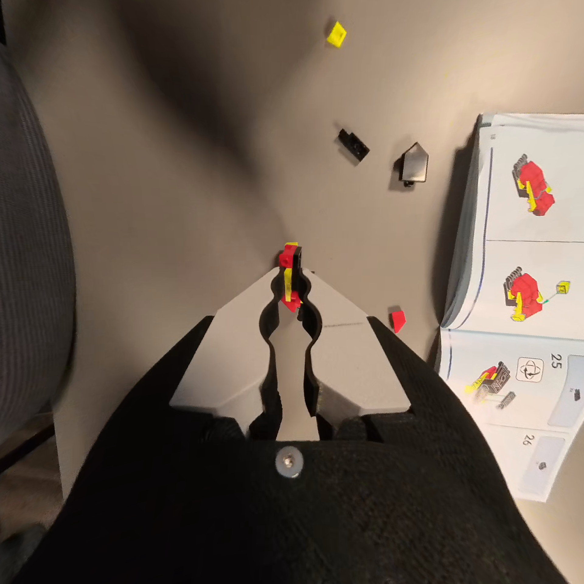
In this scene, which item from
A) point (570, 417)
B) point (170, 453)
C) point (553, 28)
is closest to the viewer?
point (170, 453)

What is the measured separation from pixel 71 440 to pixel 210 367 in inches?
10.26

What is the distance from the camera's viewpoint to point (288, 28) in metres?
0.149

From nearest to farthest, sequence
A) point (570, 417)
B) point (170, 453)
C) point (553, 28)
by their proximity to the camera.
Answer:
point (170, 453), point (553, 28), point (570, 417)

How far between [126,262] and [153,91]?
0.119m

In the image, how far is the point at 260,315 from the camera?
0.315 feet

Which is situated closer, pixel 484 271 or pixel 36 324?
pixel 484 271

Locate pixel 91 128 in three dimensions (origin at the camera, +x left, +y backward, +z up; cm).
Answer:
(14.1, -17.2, 11.5)

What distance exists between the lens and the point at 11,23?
163mm

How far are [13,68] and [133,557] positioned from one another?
0.287 meters

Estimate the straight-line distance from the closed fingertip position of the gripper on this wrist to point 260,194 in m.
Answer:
0.060

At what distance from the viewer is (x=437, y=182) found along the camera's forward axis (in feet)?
0.516

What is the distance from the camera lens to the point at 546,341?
166mm

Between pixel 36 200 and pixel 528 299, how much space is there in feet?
1.059

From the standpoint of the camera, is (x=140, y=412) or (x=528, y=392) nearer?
(x=140, y=412)

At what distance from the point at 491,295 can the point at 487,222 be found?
43 millimetres

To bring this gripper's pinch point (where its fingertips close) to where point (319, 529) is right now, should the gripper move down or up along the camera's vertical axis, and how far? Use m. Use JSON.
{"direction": "down", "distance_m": 0.054}

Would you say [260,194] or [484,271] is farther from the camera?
[260,194]

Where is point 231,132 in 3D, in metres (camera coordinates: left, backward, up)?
(0.040, -0.164, 0.107)

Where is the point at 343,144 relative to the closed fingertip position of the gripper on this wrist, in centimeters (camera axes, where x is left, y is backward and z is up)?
(-3.4, -0.5, 8.2)

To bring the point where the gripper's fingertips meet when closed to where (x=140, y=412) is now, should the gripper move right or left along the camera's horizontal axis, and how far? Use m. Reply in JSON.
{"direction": "left", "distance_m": 0.039}

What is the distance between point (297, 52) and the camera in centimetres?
15.1

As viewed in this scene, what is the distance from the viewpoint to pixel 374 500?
0.147 ft

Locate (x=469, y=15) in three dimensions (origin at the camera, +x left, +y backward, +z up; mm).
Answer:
(-101, -139, 157)

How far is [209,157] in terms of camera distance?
0.168 metres

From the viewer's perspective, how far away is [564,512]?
0.629ft

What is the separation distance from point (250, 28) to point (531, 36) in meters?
0.162
